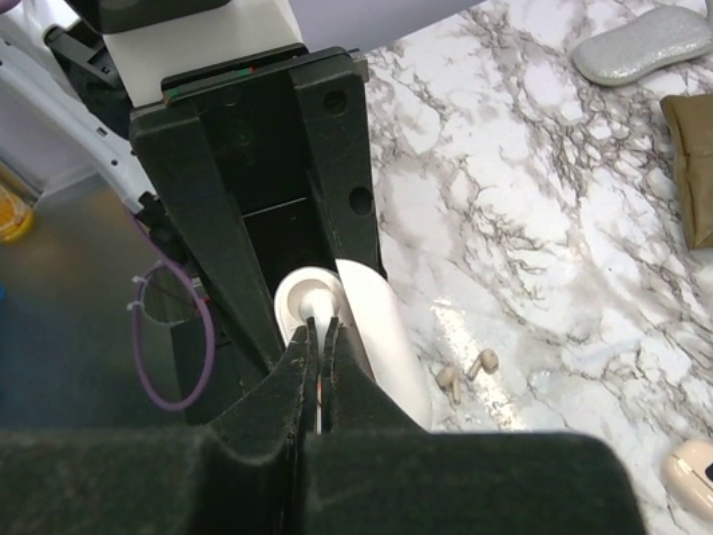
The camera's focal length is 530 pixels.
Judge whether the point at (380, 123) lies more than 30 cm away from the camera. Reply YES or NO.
YES.

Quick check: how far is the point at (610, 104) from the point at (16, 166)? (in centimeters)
Just about 76.9 cm.

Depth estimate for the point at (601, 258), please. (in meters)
Its depth is about 0.501 m.

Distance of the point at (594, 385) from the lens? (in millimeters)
The camera is 443 mm from the point at (594, 385).

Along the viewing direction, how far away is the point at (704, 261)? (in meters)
0.477 m, roughly.

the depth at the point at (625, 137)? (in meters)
About 0.568 m.

